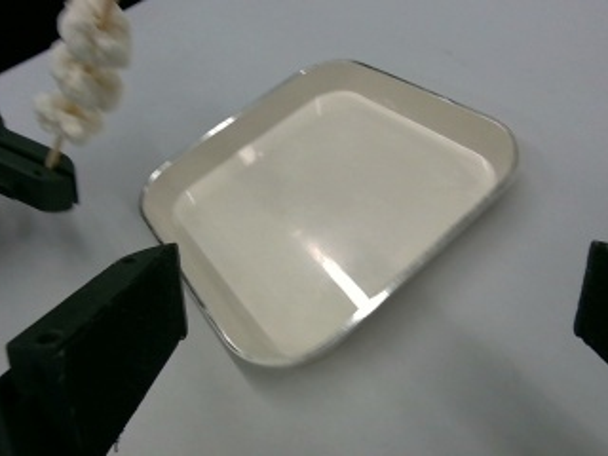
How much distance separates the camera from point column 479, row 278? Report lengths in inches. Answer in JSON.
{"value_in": 6.2}
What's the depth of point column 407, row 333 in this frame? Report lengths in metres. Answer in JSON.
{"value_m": 0.154}
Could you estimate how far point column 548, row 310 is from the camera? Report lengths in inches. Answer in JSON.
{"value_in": 5.6}
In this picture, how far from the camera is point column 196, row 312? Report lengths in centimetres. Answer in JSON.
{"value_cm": 19.2}
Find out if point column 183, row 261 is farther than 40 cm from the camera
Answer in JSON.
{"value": false}
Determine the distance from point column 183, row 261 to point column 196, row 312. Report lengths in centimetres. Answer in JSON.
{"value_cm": 2.7}
